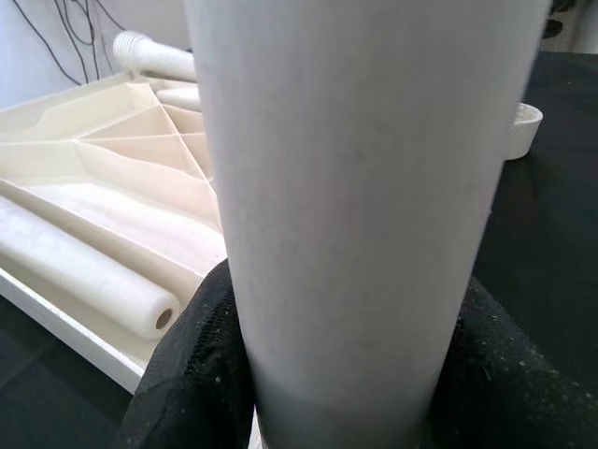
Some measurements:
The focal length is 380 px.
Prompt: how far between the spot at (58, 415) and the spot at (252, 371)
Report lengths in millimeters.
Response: 150 millimeters

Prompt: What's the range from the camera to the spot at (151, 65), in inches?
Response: 15.6 inches

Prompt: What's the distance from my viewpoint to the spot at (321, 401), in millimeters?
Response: 57 millimeters

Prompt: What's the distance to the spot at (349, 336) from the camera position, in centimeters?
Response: 5.1 centimeters

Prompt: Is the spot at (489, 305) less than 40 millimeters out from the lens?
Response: no

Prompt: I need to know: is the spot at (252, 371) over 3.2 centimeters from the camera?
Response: yes

